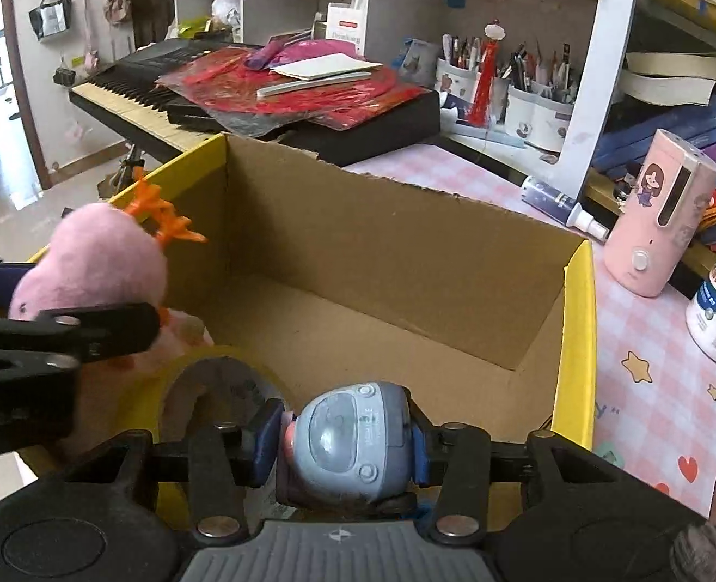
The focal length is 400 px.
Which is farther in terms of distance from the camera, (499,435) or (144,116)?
(144,116)

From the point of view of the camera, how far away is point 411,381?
0.261 m

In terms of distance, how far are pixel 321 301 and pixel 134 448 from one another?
0.762ft

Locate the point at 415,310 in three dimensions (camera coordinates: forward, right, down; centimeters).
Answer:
(27.4, 3.9, 1.3)

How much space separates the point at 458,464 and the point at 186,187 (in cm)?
22.4

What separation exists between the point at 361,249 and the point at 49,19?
2.330 m

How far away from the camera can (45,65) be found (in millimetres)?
1439

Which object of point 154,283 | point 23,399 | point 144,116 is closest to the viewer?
point 23,399

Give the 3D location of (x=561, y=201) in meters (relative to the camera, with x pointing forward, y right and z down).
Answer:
(0.425, 0.238, -0.106)

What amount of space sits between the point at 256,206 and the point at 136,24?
2.342 metres

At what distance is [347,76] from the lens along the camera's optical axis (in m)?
0.533

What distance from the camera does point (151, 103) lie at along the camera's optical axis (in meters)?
0.613

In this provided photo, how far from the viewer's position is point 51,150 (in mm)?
1752

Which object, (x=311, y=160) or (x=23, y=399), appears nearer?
(x=23, y=399)

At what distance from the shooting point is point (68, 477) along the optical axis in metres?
0.063

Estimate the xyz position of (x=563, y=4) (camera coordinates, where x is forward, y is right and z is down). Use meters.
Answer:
(0.529, 0.380, -0.523)

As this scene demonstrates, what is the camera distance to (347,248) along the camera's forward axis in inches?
10.37

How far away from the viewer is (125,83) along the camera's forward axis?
72.4 cm

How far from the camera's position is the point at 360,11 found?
2.060ft

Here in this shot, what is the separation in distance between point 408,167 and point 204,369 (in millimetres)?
408

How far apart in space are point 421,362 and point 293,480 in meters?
0.178

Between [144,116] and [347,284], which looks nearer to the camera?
[347,284]

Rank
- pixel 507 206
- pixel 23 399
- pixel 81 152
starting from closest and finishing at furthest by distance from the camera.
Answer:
pixel 23 399 < pixel 507 206 < pixel 81 152
